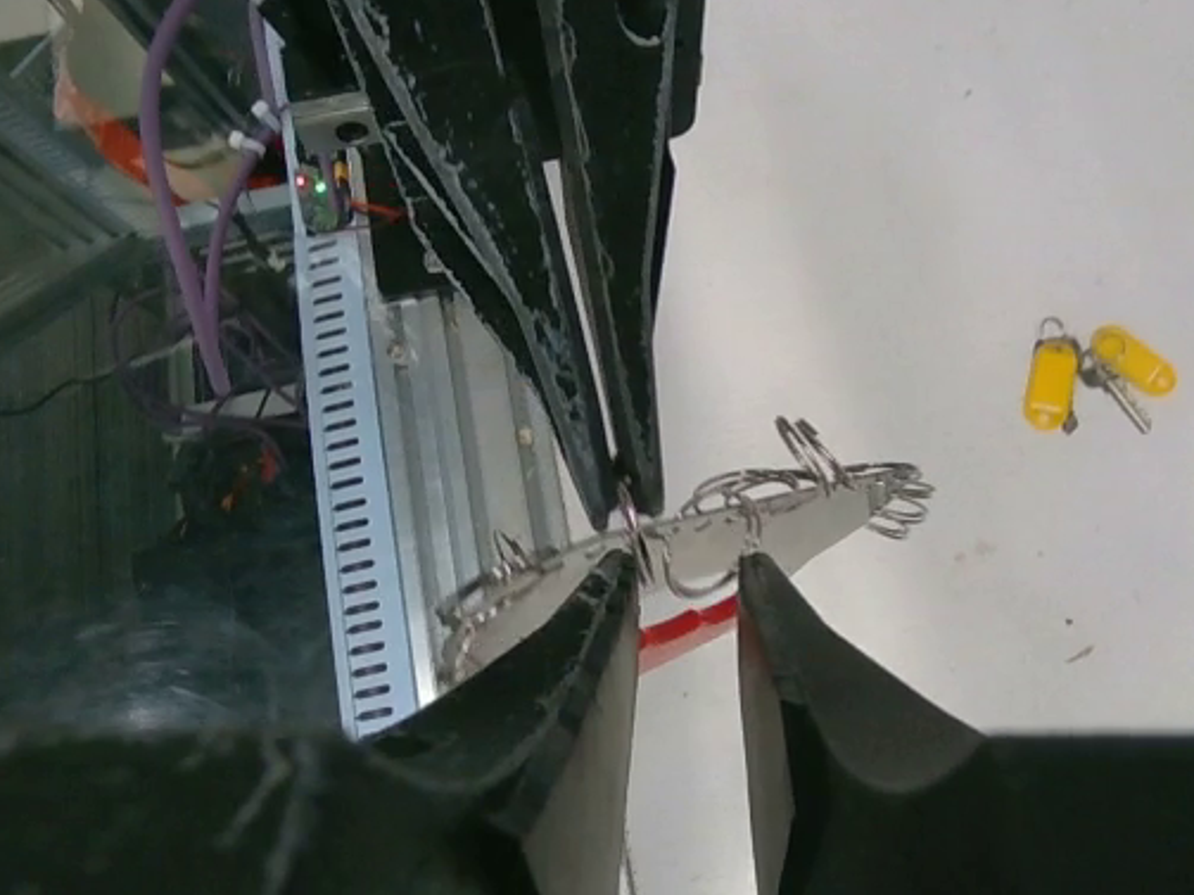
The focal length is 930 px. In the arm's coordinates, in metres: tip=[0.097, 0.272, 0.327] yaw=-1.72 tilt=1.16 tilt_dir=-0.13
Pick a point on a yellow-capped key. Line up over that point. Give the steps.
Yellow-capped key: pixel (1116, 347)
Going straight down, the gripper lands at: (722, 674)
Offset right in the image ~ 0.210 m
Offset up in the image ~ 0.167 m
Image right, in the arm's axes = (cos(yaw), sin(yaw)) = (cos(-1.72), sin(-1.72)) = (-0.149, -0.989)
Image up, in the arm's axes = (-sin(yaw), cos(yaw)) = (0.989, -0.149)
Move = offset right * image right + offset up * image up = 0.210 * (-0.149, -0.989) + 0.167 * (0.989, -0.149) = (0.134, -0.233) m
Target = tip + move = (0.097, 0.272) + (0.134, -0.233) = (0.231, 0.039) m
Distance to move = sqrt(0.134**2 + (-0.233)**2) = 0.269 m
Already lined up (within 0.02 m)? 0.269 >= 0.02, so no
